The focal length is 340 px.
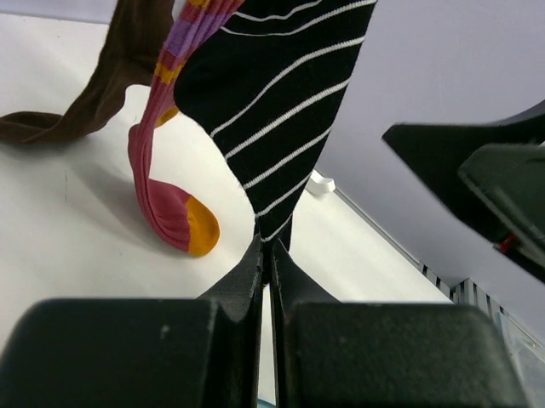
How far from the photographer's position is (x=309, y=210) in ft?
1.517

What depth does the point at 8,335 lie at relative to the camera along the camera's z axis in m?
0.194

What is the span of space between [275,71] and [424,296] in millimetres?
463

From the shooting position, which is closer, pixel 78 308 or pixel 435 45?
pixel 78 308

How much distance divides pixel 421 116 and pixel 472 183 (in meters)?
0.481

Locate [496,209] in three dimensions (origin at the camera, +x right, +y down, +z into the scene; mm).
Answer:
(77, 1, 115)

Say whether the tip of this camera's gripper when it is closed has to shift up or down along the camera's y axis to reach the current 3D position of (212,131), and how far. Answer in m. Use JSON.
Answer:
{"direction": "up", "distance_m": 0.043}

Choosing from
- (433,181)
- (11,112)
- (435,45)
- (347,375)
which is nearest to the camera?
(347,375)

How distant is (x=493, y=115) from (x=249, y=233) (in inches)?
16.31

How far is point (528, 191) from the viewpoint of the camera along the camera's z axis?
10.9 cm

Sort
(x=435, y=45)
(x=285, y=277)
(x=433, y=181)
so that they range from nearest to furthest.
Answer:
1. (x=285, y=277)
2. (x=433, y=181)
3. (x=435, y=45)

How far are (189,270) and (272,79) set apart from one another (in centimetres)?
22.1

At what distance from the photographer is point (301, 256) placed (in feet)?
1.265

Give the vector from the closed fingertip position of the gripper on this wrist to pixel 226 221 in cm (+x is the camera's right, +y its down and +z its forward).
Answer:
(-4.7, -0.2, 20.8)

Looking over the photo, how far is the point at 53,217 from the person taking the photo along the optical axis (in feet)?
0.838

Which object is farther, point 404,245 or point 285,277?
point 404,245

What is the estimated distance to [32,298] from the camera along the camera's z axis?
0.697 ft

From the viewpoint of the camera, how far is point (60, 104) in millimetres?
338

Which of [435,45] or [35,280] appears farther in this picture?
[435,45]

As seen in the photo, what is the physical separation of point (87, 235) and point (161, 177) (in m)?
0.106

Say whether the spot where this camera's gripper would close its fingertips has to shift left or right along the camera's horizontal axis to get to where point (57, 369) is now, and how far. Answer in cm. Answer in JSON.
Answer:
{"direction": "left", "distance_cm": 1.6}

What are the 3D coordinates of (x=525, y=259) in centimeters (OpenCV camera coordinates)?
(13.3, 2.9, 17.5)

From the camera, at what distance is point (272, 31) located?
0.110 meters

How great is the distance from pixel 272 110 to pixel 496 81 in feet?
1.699

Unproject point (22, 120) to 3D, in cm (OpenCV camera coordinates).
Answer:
(-21.9, -7.5, 28.9)

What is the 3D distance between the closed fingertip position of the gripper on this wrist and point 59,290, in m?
0.165

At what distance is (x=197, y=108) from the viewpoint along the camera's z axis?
0.388 ft
